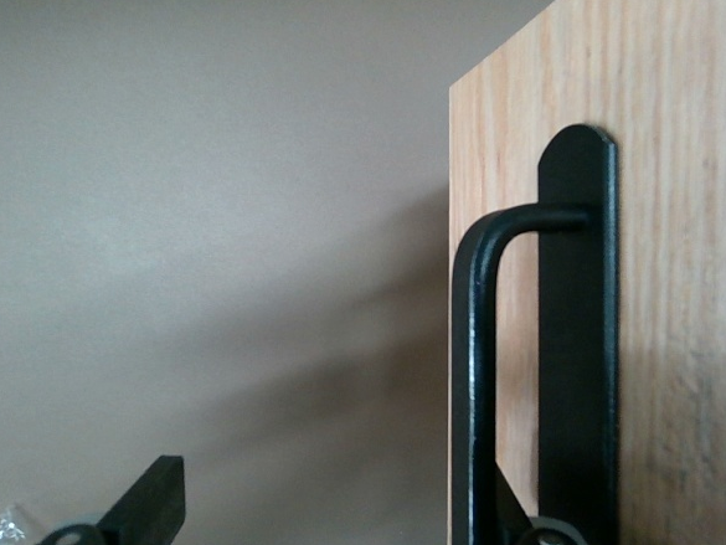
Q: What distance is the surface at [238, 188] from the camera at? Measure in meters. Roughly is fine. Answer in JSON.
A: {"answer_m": 0.35}
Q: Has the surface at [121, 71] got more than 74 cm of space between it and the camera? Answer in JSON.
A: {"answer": false}
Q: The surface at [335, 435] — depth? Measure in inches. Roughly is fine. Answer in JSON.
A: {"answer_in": 14}
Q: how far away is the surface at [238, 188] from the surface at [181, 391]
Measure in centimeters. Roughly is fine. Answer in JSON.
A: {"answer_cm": 15}
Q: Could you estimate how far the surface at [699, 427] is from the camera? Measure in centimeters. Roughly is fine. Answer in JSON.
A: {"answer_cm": 10}
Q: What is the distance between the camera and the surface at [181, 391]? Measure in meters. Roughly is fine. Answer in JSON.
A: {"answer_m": 0.34}
